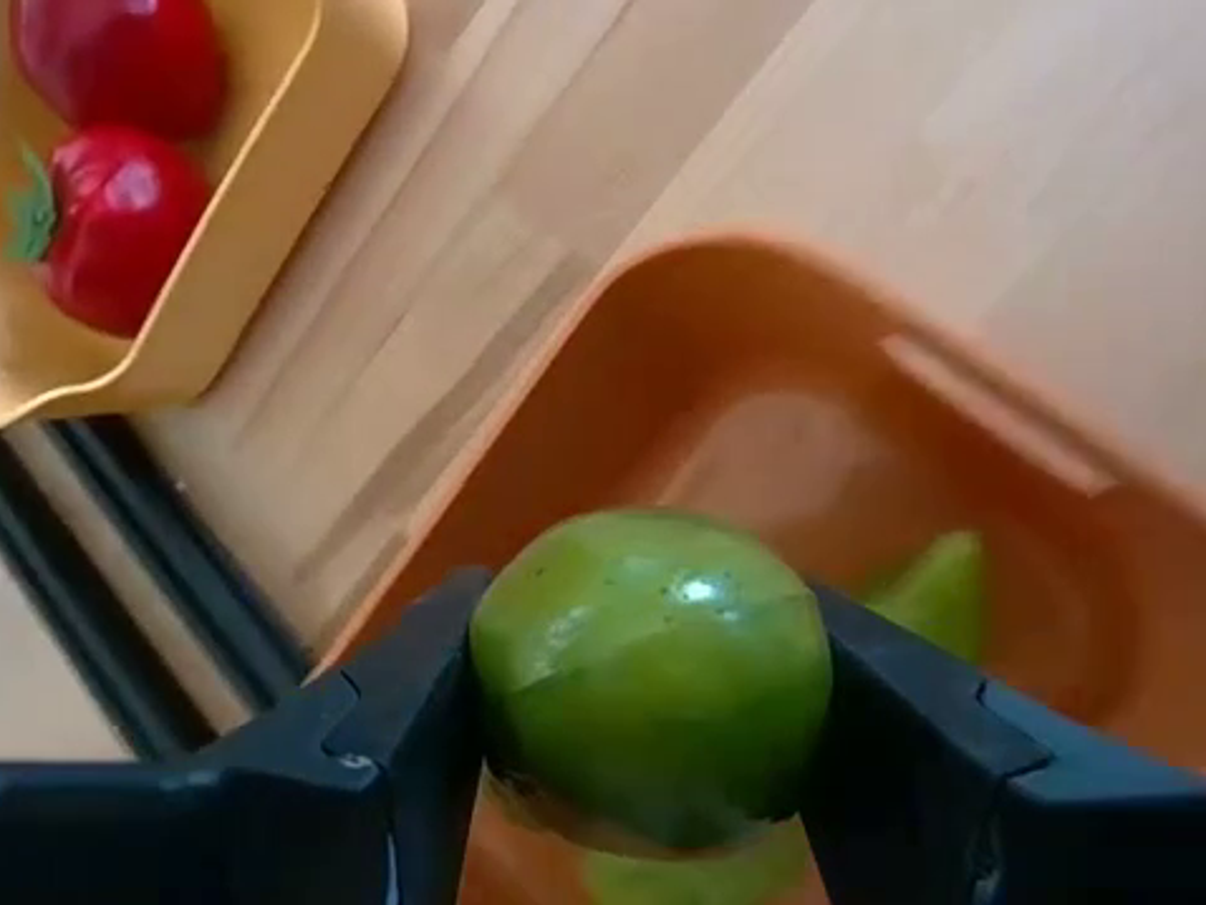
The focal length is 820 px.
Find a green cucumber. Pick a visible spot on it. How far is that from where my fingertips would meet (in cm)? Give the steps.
Where the fingertips would meet: at (604, 604), depth ≈ 11.0 cm
Green cucumber: at (649, 669), depth ≈ 7.5 cm
Ahead = object depth - fingertip depth = 7.5 - 11.0 = -3.5 cm
Right of the fingertips ≈ 0.1 cm
Down from the fingertips ≈ 0.0 cm
Distance = sqrt(ahead^2 + right^2 + down^2) = sqrt((-3.5)^2 + 0.1^2 + 0.0^2) = 3.5 cm
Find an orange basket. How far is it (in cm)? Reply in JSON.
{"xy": [927, 480], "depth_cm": 21.3}
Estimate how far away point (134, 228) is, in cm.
27.6
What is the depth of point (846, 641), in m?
0.080
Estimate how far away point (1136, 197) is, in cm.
19.6
